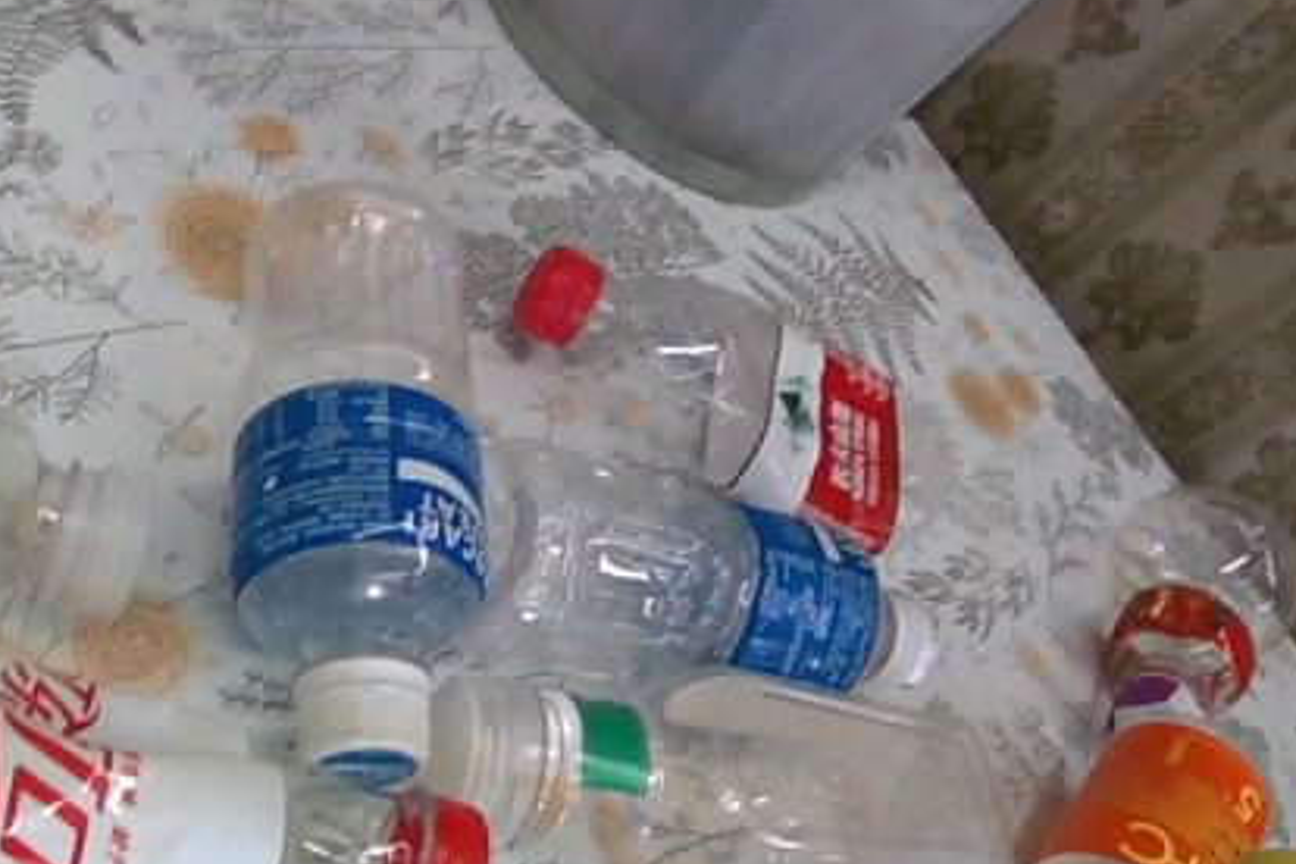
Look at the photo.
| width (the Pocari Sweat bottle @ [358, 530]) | 59 millimetres |
